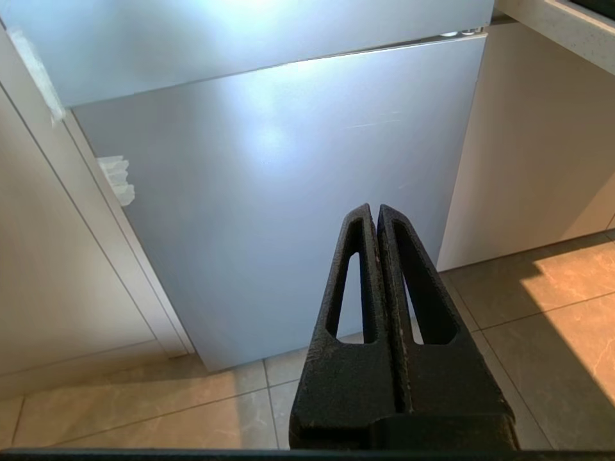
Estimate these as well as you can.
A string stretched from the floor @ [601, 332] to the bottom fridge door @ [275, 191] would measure 102.7 cm.
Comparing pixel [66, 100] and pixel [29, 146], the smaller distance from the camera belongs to pixel [66, 100].
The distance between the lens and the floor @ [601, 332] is 111.0 cm.
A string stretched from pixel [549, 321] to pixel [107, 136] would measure 118.6 cm.
